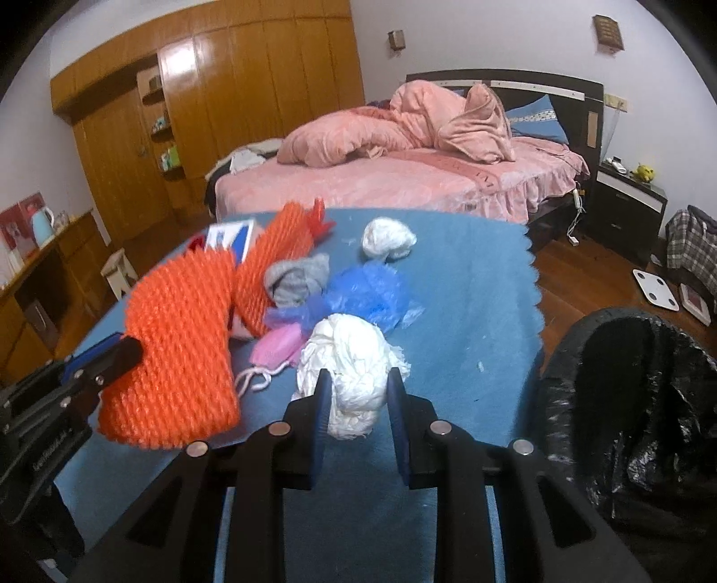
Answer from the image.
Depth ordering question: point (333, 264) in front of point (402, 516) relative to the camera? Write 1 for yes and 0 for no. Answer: 0
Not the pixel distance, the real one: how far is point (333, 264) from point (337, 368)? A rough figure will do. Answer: About 20 centimetres.
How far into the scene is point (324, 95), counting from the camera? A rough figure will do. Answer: About 255 centimetres.
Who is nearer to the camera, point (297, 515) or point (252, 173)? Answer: Point (297, 515).
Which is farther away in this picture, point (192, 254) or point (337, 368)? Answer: Point (192, 254).
